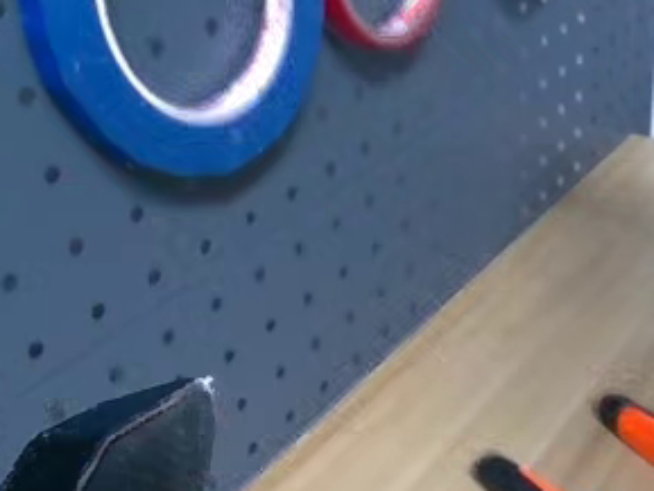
Depth-wise, of the surface at [139, 476] and the surface at [71, 164], the nearer is the surface at [139, 476].
The range from the camera to the surface at [302, 274] is 399 mm.
The camera's distance to the surface at [331, 69] is greater than its distance to the surface at [59, 247] by 81 mm.
The surface at [403, 37] has a depth from the camera of 384 mm.
The range from the camera to the surface at [198, 12] is 310 mm.
